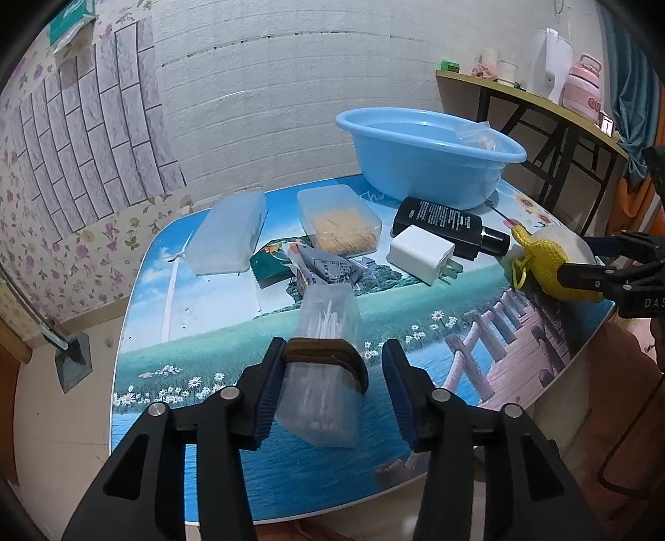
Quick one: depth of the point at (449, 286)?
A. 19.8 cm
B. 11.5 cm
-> A
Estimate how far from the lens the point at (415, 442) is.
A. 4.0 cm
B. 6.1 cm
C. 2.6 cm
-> B
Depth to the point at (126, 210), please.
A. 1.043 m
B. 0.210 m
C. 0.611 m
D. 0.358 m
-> C
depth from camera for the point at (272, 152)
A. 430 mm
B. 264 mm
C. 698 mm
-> C
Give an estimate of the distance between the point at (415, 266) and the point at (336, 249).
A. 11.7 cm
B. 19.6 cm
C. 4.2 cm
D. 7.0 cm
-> D
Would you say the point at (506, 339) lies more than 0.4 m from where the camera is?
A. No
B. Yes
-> A
